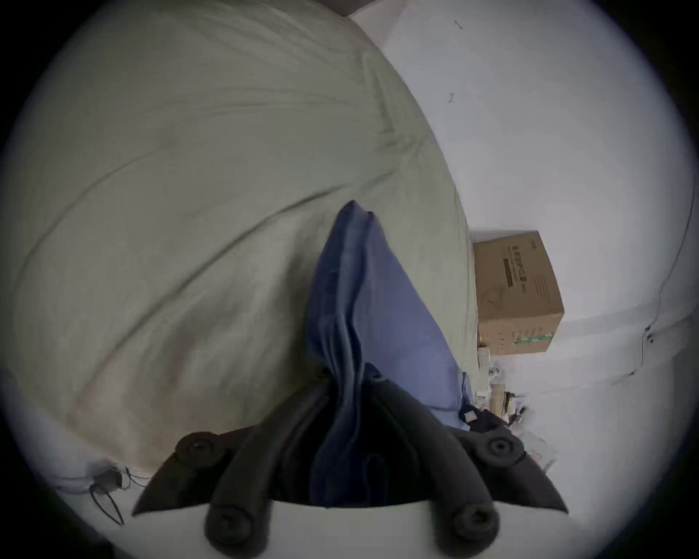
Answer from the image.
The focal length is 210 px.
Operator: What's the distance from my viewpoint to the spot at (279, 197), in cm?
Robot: 10.1
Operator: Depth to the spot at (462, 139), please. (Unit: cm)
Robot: 76.8
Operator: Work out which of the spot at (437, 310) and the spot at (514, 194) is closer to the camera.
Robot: spot at (437, 310)
